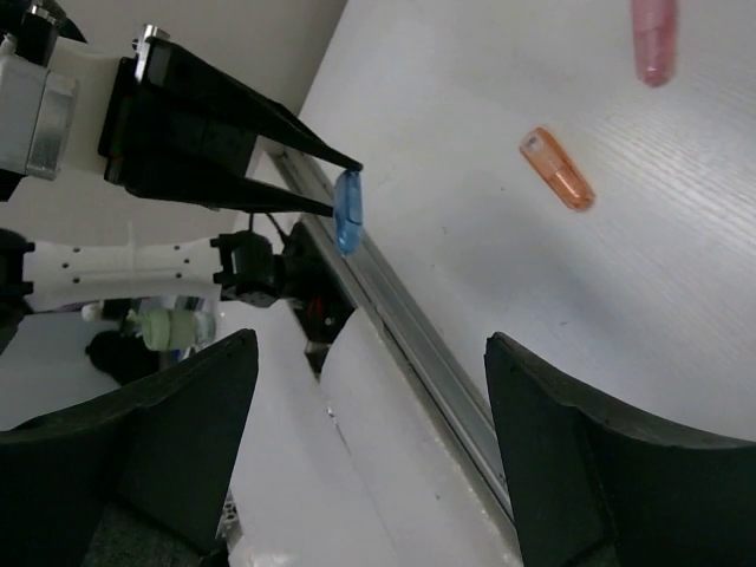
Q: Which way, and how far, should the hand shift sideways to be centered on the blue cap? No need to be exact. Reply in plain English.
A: It's 17 mm left.
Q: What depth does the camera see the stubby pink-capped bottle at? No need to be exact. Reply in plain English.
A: Roughly 334 mm.
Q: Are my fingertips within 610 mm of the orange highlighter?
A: yes
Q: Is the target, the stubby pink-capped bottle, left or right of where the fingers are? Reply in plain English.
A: Easy: right.
